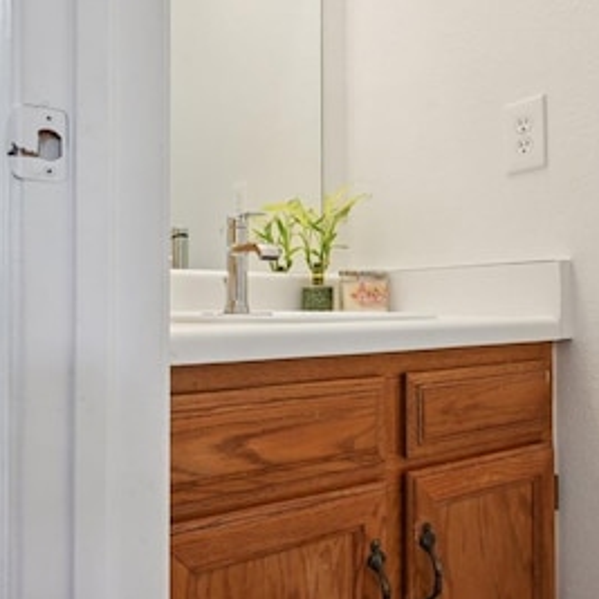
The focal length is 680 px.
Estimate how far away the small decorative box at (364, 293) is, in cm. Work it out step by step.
Endpoints: (339, 291), (390, 291)
Real size ~ 11.3 cm
Size in pixels = 390 - 339 = 51 px
Distance = focal length * real size / size in pixels = 680 * 11.3 / 51 = 150.7 cm
